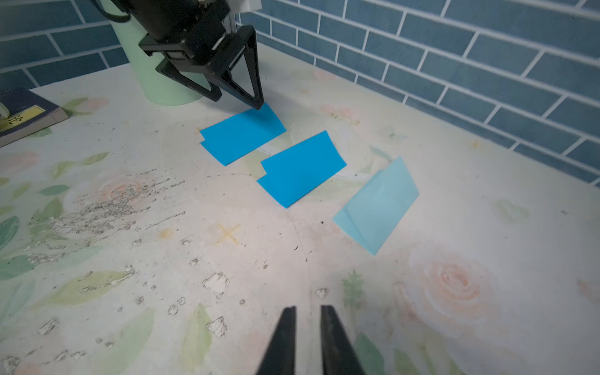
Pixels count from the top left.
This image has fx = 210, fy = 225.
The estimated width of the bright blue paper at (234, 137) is 6.4 cm.
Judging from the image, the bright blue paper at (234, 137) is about 12.4 cm long.
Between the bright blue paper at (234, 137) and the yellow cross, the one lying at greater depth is the bright blue paper.
